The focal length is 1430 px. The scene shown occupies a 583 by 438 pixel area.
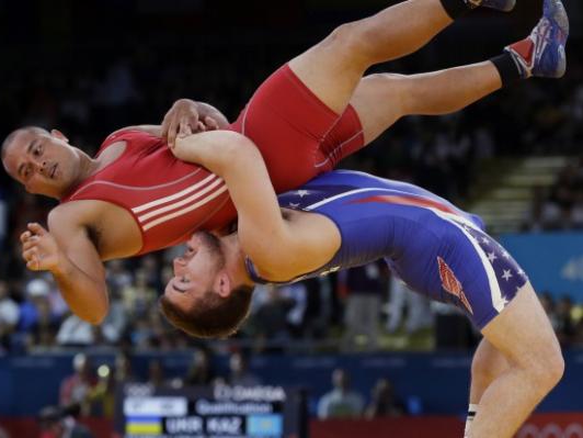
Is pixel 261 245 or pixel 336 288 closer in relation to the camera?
pixel 261 245

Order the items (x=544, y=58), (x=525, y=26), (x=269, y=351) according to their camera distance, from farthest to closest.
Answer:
(x=525, y=26) → (x=269, y=351) → (x=544, y=58)

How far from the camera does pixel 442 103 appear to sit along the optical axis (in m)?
5.75

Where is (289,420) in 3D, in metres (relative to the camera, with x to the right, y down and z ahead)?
(-0.01, 1.35, 9.56)

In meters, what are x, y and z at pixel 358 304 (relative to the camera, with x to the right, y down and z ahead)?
(0.64, 0.81, 13.60)

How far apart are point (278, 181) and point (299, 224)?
0.40 meters

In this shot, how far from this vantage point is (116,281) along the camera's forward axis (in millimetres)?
14060

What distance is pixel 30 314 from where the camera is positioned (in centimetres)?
1400

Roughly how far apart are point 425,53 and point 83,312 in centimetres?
1410

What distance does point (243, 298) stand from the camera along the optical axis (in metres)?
5.18

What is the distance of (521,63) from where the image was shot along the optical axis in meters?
5.72

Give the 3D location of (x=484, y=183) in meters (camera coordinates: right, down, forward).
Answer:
(2.43, -0.44, 17.97)

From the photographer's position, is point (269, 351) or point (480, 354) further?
point (269, 351)

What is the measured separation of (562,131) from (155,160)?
12.8 metres

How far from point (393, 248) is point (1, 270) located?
10161 millimetres

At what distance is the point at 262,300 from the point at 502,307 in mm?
8768

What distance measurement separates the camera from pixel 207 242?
17.0 feet

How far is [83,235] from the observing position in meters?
5.27

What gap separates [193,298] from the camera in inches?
202

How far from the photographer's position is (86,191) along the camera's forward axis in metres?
5.39

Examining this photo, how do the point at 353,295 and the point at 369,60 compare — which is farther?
the point at 353,295

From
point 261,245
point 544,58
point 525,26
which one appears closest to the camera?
point 261,245

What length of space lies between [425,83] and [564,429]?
19.7ft
